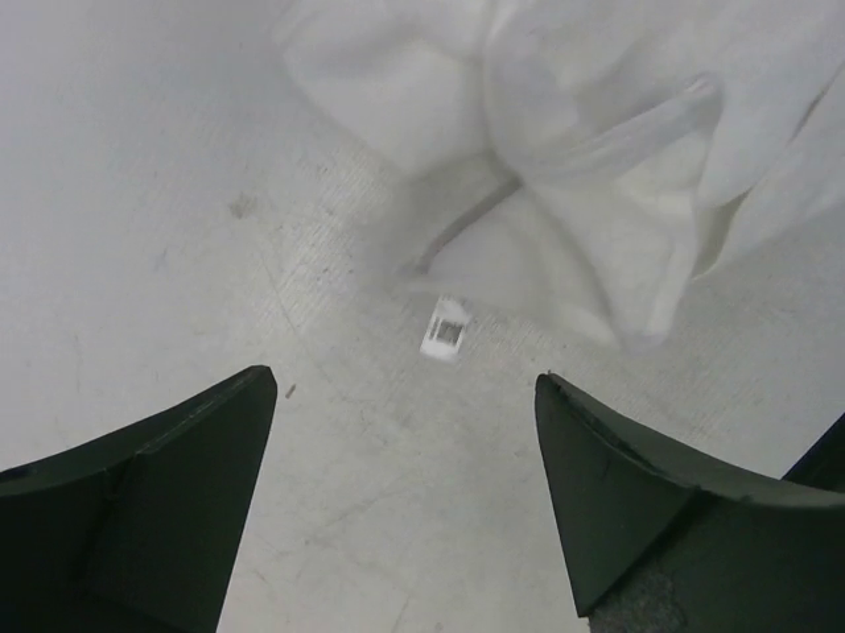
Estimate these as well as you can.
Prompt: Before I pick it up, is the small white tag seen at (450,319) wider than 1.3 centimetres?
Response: Yes

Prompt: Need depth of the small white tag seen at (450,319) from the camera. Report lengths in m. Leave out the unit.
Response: 0.358

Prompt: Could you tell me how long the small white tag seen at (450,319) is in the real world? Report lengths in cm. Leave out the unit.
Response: 4.3

